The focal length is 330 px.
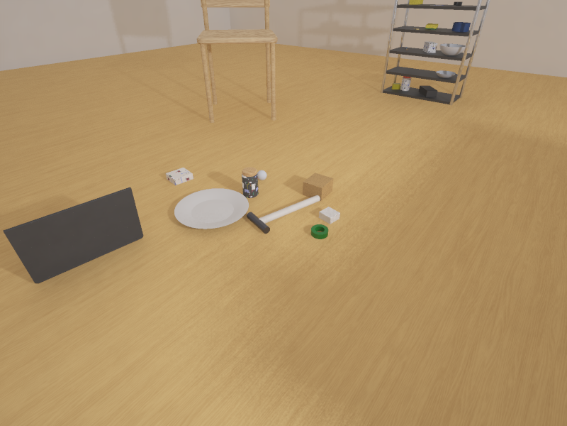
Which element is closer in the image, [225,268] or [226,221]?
[225,268]

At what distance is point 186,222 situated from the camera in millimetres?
1144

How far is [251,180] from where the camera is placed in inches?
49.51

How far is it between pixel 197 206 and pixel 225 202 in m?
0.106

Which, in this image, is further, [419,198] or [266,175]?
[266,175]

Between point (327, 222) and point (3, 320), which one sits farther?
point (327, 222)

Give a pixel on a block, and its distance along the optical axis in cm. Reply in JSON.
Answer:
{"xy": [329, 215], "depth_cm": 116.1}

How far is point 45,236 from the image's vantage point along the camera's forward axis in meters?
0.874

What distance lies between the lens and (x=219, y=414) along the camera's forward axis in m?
0.646

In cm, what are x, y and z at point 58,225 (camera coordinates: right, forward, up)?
(-59.9, 88.3, -3.3)

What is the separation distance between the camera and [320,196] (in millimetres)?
1279

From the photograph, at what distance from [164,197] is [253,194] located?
35.1 cm

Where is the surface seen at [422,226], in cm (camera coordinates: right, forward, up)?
(48.2, 115.5, -4.6)

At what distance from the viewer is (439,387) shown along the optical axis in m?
0.691

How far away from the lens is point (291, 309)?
33.70 inches

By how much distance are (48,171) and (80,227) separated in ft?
2.562

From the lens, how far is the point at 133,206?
1.012m

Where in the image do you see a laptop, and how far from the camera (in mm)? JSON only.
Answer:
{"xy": [76, 234], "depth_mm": 931}

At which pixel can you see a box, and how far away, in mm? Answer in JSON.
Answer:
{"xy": [179, 176], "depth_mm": 1397}

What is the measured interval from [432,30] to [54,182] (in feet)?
7.995
